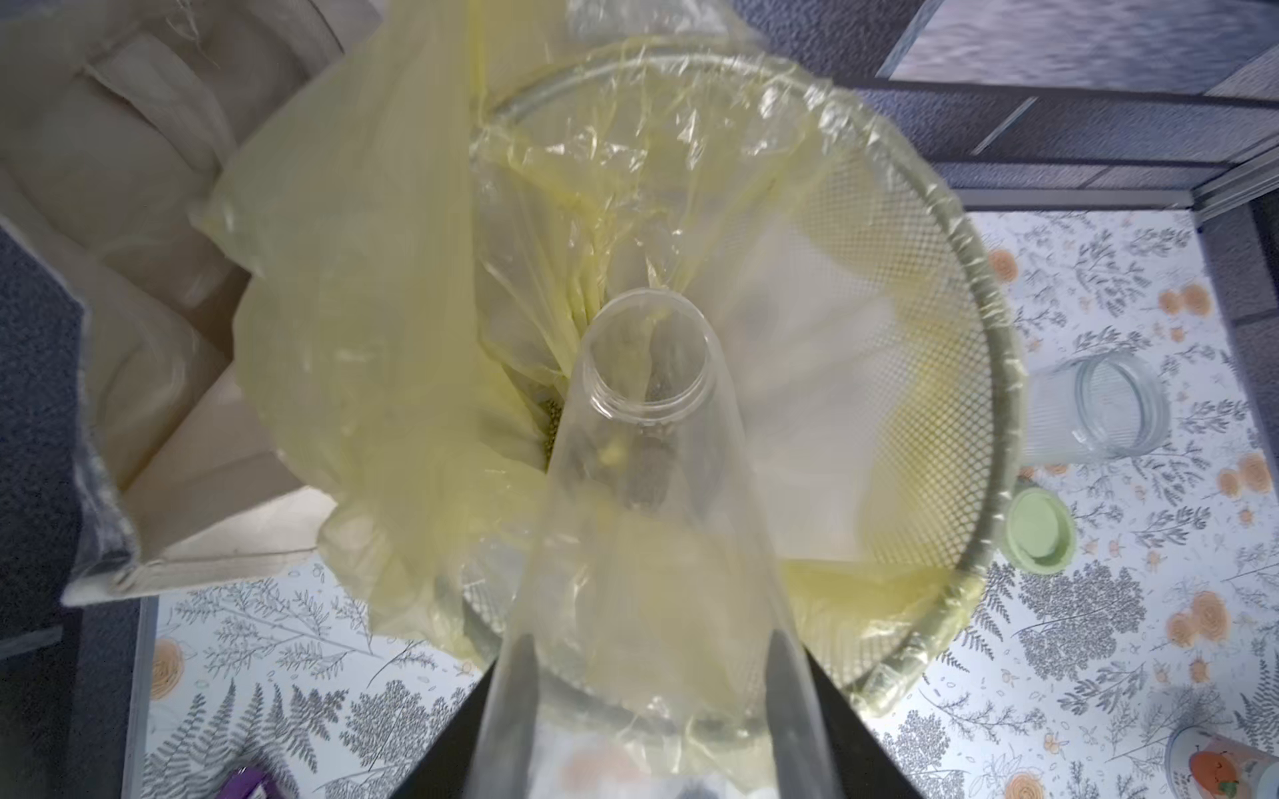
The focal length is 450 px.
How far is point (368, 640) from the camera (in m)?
0.36
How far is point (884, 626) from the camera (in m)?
0.16
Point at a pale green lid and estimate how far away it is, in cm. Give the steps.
Location: (1041, 536)
Edge pixels: (1033, 573), (1049, 491)
Size in pixels = √((1049 − 1033)² + (573 − 491)²) = 84 px
True size ≈ 7.9 cm
Distance from the camera = focal length × true size / size in pixels = 450 × 7.9 / 84 = 42.3 cm
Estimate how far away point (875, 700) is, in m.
0.15
